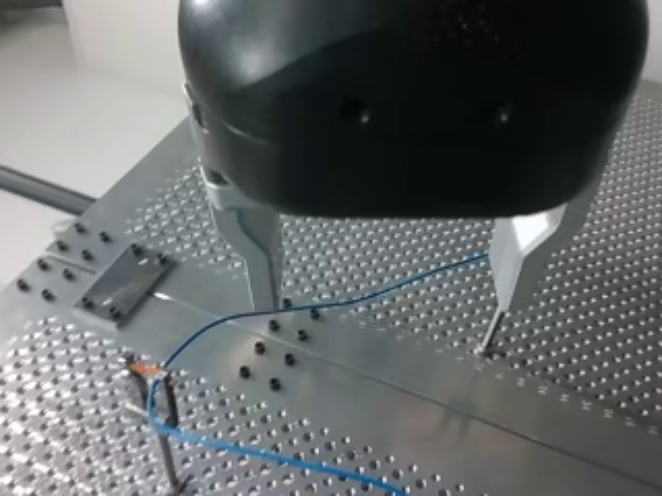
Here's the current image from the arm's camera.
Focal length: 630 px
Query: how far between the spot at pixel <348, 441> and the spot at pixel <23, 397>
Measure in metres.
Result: 0.278 m
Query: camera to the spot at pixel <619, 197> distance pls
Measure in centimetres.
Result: 79.0 cm
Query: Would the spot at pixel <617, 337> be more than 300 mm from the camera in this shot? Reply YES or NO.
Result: YES
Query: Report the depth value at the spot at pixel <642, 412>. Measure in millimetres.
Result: 570 mm
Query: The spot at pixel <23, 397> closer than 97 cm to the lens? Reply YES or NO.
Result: YES
